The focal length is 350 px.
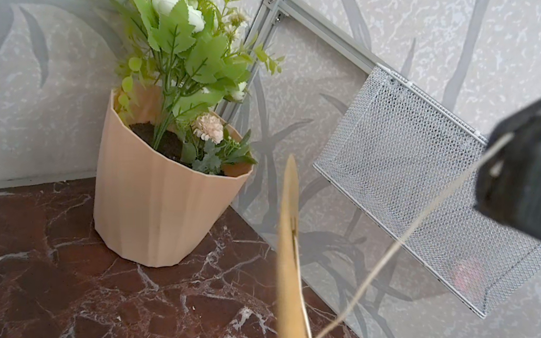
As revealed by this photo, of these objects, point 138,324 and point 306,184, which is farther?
point 306,184

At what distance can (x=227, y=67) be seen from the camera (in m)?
0.453

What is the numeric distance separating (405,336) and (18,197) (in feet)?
2.249

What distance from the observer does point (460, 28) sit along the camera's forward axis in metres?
0.585

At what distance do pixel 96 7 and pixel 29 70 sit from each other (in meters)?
0.116

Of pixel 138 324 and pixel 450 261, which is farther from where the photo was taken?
pixel 450 261

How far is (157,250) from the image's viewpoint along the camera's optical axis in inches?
19.18

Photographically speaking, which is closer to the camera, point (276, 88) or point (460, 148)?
point (460, 148)

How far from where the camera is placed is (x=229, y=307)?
0.526m

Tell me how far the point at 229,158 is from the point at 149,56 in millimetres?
158

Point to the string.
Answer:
(398,244)

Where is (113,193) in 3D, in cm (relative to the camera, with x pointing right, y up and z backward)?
(-19.7, -3.2, -45.4)

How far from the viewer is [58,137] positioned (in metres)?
0.567

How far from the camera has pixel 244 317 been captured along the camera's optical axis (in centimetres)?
52.4

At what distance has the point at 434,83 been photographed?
23.93 inches

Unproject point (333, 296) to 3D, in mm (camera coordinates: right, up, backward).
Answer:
(136, -260, -725)

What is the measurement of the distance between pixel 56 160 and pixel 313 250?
1.622ft

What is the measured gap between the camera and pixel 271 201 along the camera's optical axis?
2.598 ft
